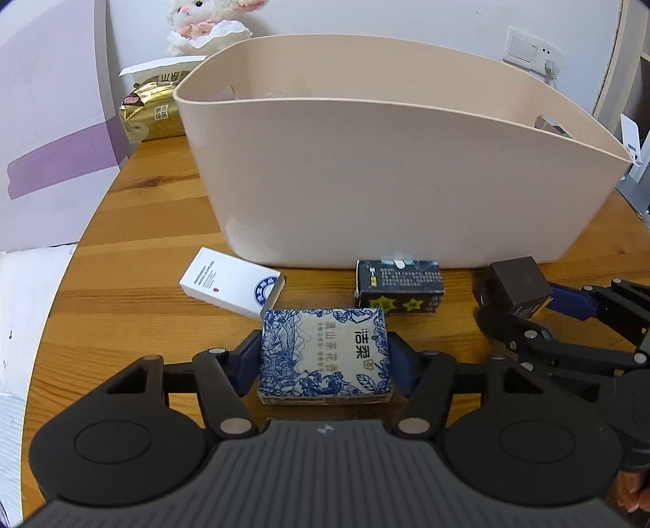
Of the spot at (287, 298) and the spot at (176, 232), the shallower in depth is the spot at (287, 298).
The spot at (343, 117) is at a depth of 104 millimeters.
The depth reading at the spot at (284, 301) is 185 millimeters.
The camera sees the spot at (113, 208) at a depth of 243 millimeters.
